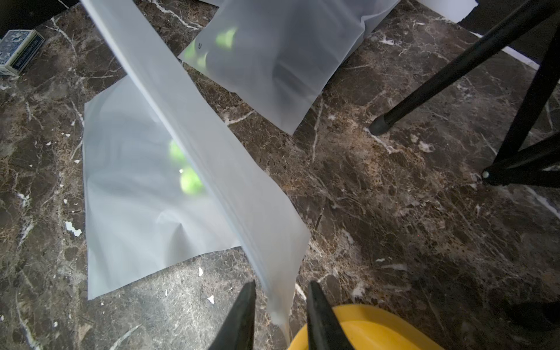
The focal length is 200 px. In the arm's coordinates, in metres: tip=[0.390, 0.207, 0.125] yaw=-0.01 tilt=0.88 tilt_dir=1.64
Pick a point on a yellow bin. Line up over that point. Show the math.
Yellow bin: pixel (378, 330)
Going straight down, the gripper lands at: (279, 290)
Offset right in the image ≈ 0.057 m
Offset up in the image ≈ -0.020 m
Image right, in the arm's axes = (cos(yaw), sin(yaw)) = (cos(-0.01), sin(-0.01)) = (1.000, -0.010)
Image up, in the arm's axes = (-sin(yaw), cos(yaw)) = (0.010, 1.000)
Move = offset right × image right + offset up × image up = 0.057 × (1.000, -0.010) + (-0.020) × (0.010, 1.000) = (0.057, -0.021) m
New position = tip + move = (0.390, 0.207) + (0.057, -0.021) = (0.447, 0.186) m
Distance to move = √(0.057² + (-0.021)²) = 0.061 m
Lined up already (within 0.02 m)? 0.061 ≥ 0.02, so no
